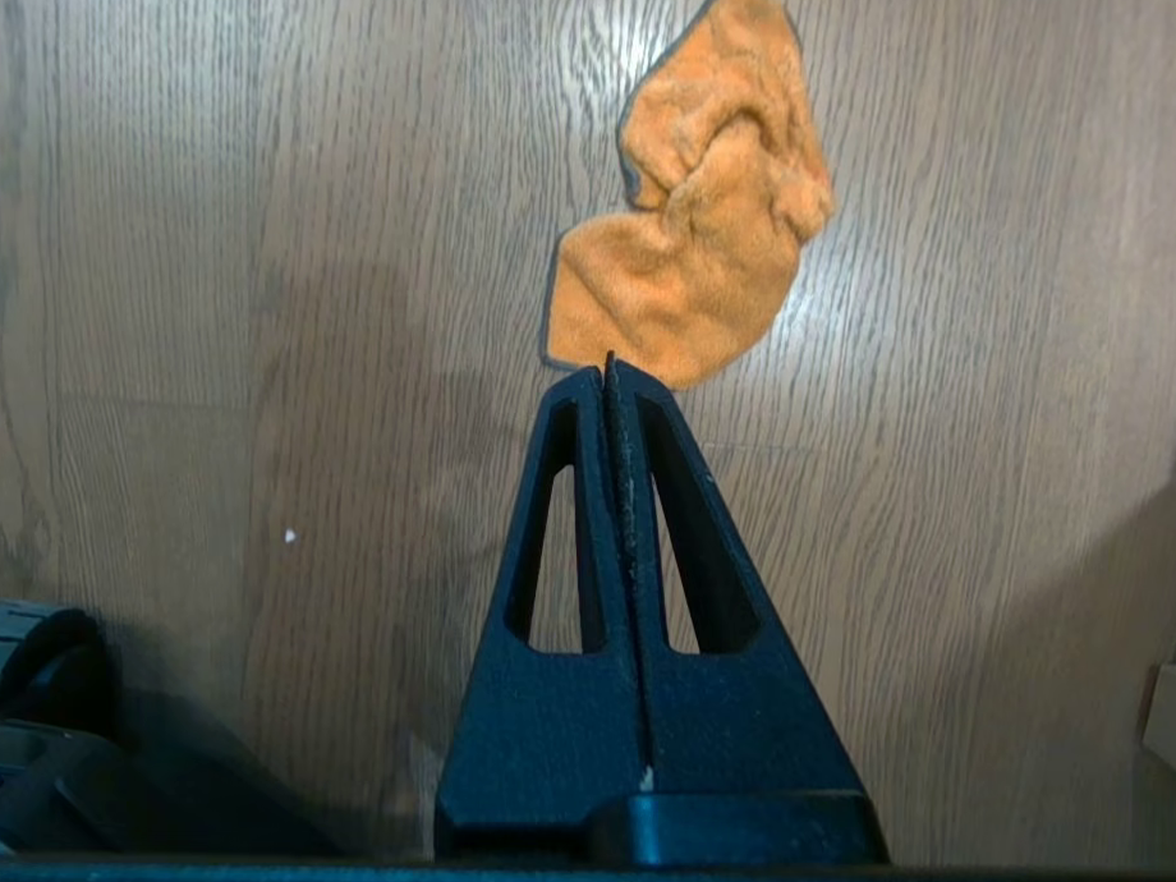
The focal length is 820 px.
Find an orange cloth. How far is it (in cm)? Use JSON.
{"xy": [674, 271], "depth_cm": 49.8}
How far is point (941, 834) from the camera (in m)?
0.56
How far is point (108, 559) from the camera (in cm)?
55.4
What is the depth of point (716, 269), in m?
0.49
